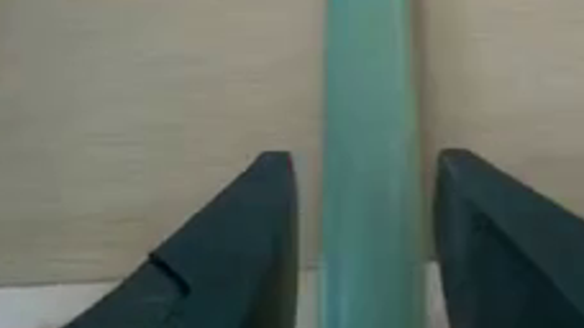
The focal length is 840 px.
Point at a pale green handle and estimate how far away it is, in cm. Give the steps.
Pixel: (372, 280)
Edges: (324, 164), (418, 164)
Size in pixels = 418 − 324 = 94 px
Real size ≈ 1.4 cm
Depth = focal length × real size / size in pixels = 840 × 1.4 / 94 = 12.5 cm
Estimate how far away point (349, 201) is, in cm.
12.0
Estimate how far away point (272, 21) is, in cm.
14.5
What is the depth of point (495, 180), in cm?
9.4
